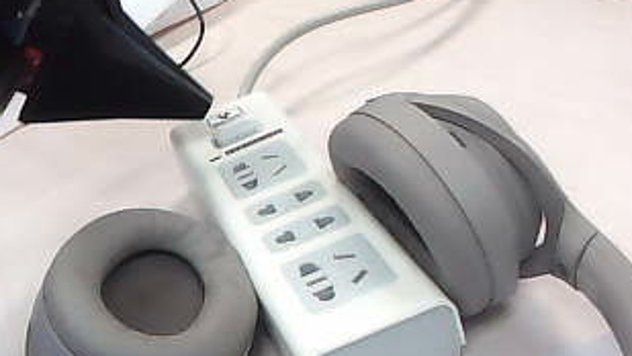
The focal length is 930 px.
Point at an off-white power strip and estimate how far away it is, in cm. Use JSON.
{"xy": [360, 322], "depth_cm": 31.2}
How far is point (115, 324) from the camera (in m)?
0.320
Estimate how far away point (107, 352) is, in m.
0.309
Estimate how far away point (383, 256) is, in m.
0.336
